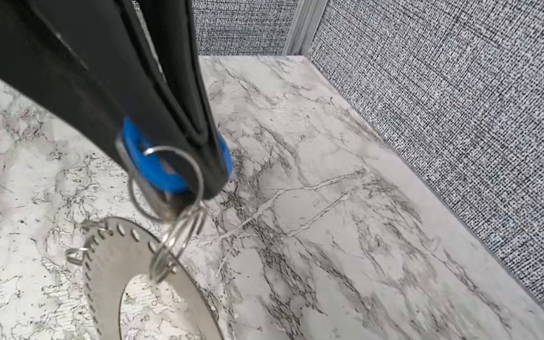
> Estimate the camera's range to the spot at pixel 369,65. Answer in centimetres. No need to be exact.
About 74 cm.
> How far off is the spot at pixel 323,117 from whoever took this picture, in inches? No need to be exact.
About 26 in.
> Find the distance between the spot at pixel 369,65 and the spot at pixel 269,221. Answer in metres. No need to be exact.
About 0.41 m.
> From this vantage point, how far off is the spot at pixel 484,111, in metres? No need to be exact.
About 0.59 m.
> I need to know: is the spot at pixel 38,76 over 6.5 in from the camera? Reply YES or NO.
NO.
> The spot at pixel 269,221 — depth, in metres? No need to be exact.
About 0.45 m.
